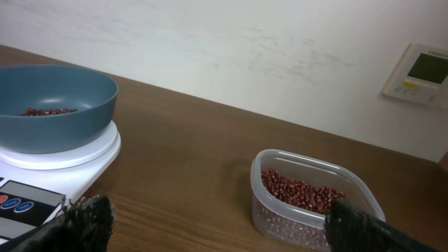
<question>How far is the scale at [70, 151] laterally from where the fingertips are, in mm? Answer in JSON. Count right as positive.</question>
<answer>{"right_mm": -195}</answer>
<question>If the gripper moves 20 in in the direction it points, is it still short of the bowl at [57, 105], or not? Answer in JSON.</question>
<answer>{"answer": false}</answer>
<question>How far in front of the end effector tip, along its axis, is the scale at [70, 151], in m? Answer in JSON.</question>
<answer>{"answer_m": 0.175}</answer>
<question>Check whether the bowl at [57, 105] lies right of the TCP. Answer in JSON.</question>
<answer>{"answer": false}</answer>
